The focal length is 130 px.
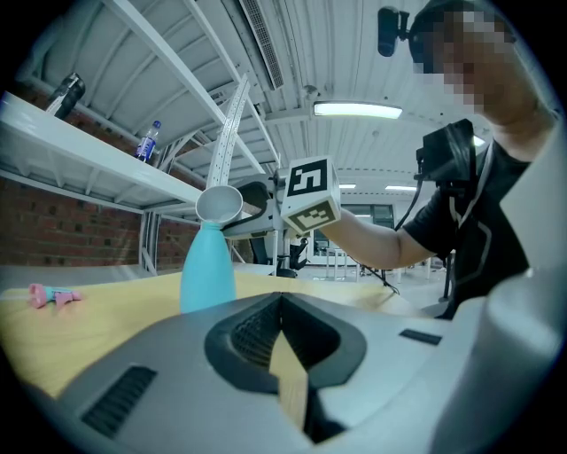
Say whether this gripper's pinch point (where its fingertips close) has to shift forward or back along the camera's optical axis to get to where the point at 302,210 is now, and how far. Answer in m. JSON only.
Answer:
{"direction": "forward", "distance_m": 0.047}

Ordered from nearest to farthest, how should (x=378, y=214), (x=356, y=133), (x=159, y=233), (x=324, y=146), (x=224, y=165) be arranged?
(x=224, y=165)
(x=159, y=233)
(x=356, y=133)
(x=324, y=146)
(x=378, y=214)

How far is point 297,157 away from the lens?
116.60 inches

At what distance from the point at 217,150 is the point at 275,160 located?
111.0cm

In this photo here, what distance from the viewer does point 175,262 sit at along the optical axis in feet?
2.93

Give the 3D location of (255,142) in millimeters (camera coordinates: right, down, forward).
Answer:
(-281, -846, 1189)

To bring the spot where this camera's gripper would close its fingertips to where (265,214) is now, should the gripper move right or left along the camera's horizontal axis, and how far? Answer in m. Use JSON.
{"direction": "left", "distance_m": 0.037}

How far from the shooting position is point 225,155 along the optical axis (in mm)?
570

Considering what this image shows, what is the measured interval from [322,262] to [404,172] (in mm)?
3747

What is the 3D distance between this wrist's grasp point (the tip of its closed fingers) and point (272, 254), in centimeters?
218.3

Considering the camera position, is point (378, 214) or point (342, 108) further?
point (378, 214)

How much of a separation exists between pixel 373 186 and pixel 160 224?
5.38 m

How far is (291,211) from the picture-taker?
157 mm

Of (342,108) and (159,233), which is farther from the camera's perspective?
(342,108)

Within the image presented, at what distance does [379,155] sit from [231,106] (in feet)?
11.02

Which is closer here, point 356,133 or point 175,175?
point 175,175

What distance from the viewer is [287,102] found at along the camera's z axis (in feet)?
5.11

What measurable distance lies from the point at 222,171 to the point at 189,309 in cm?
58.5

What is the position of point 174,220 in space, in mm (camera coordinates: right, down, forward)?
(-841, -52, 868)

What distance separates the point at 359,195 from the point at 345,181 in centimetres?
120.2

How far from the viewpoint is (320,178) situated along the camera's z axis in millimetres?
153

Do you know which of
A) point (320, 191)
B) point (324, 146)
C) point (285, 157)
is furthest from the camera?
point (285, 157)

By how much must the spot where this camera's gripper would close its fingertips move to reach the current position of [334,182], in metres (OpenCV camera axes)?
(0.055, -0.109, 0.046)

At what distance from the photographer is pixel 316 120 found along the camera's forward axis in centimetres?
186.3

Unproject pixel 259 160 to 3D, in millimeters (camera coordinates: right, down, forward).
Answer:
(-302, -811, 1526)

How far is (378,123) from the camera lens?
1688 millimetres

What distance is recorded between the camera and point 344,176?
3281 mm
